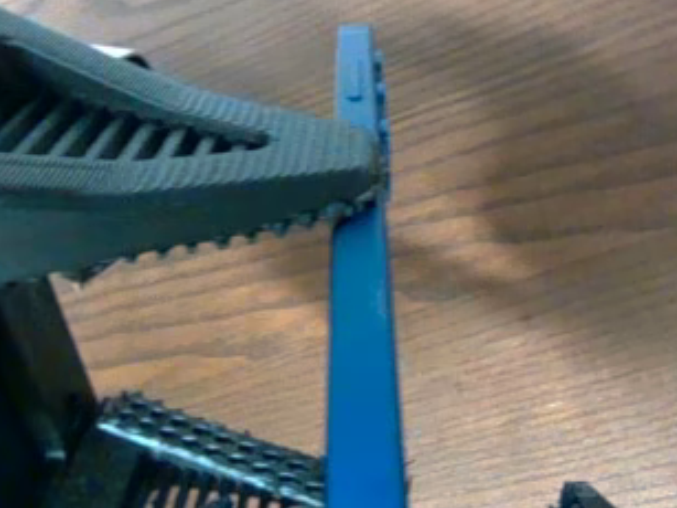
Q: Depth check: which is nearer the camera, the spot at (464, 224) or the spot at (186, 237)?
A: spot at (186, 237)
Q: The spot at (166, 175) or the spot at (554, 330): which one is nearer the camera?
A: spot at (166, 175)
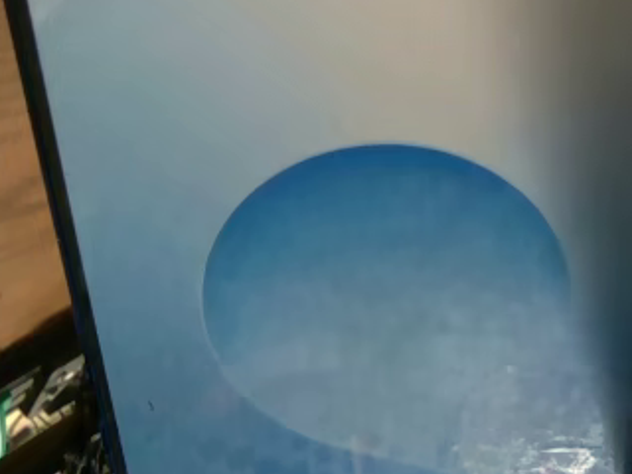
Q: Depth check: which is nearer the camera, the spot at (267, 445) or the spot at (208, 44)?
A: spot at (208, 44)
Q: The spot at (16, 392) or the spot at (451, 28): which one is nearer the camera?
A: spot at (451, 28)
